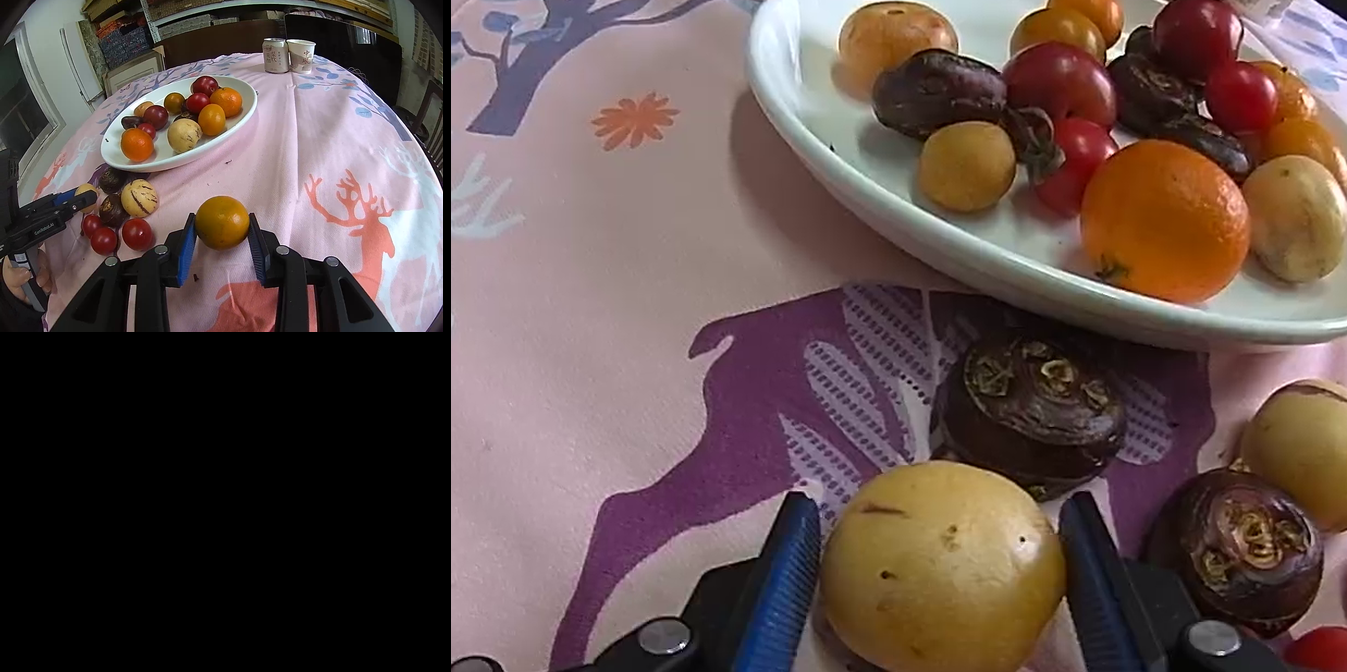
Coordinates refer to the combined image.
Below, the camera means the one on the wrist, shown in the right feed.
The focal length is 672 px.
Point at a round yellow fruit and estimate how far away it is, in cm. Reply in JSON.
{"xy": [943, 574], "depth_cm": 10.1}
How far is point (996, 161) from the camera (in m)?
0.183
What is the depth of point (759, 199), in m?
0.195
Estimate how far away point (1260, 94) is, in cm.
22.0
